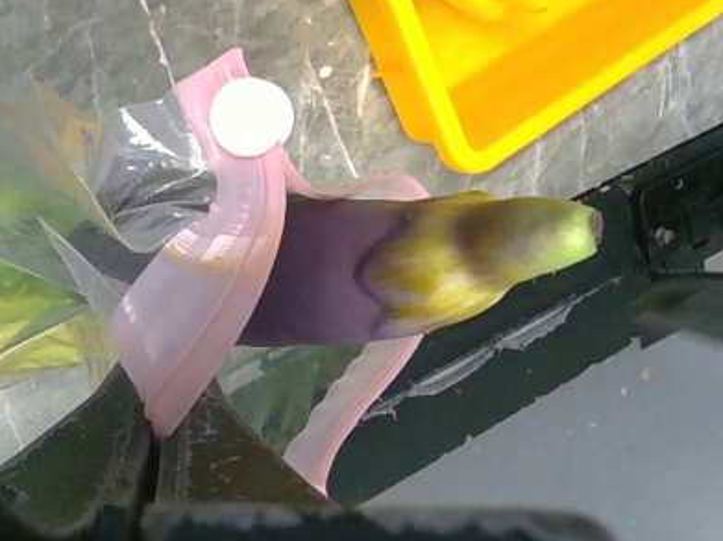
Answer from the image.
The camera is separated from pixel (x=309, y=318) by 157 mm.
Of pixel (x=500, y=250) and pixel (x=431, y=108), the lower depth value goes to pixel (x=500, y=250).
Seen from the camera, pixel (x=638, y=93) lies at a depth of 560 mm.
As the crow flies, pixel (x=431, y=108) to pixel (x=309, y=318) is 268 mm.
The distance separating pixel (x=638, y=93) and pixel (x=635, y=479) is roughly 272 mm.
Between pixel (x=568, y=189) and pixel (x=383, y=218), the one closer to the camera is pixel (x=383, y=218).
